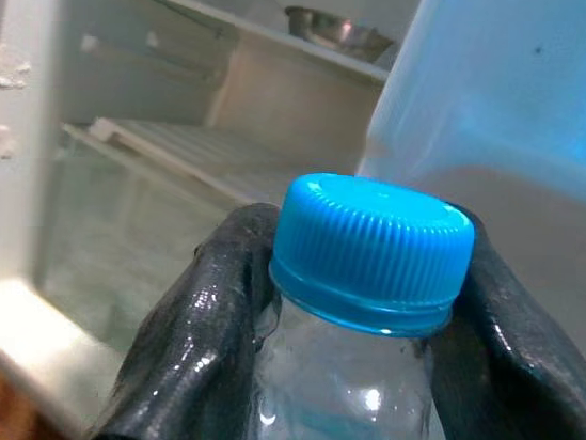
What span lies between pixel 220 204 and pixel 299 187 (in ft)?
1.19

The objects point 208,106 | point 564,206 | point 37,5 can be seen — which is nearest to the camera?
point 564,206

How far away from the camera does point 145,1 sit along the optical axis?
50.9 cm

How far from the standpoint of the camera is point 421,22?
0.388 ft

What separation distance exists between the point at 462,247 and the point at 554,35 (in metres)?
0.10

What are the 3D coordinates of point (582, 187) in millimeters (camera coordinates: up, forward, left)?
(8, 103, -71)

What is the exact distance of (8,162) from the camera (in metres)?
0.47

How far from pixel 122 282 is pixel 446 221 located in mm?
494

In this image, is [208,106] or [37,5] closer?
[37,5]

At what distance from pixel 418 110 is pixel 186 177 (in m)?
0.35

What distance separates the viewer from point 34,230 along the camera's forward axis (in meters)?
0.53

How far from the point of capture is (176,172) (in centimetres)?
44.7

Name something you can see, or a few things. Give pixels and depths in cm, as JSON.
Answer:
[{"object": "cap", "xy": [373, 246], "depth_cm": 6.0}, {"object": "steel bowl", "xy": [335, 30], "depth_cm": 39.5}]

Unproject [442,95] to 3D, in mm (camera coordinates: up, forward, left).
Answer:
(36, 120, -43)

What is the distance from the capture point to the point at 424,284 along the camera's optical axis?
0.201ft

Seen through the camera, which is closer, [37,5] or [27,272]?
[37,5]

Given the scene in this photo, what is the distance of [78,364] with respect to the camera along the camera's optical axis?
480mm

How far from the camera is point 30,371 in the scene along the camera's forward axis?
1.490 ft
